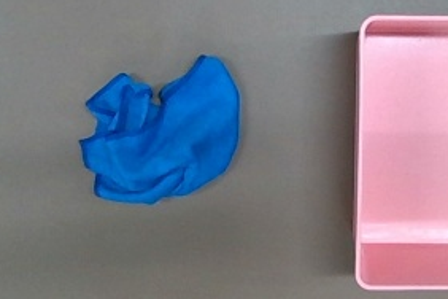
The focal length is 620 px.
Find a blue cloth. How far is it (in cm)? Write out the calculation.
Pixel: (150, 151)
Endpoints: (82, 150), (239, 116)
Span in pixels = sqrt((239 - 82)^2 + (150 - 116)^2) = 161 px
Physical span: about 16.0 cm
Depth = focal length * physical span / span in pixels = 620 * 16.0 / 161 = 61.6 cm
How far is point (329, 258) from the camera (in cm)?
64.9
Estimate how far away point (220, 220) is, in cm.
64.8
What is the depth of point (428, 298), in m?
0.65
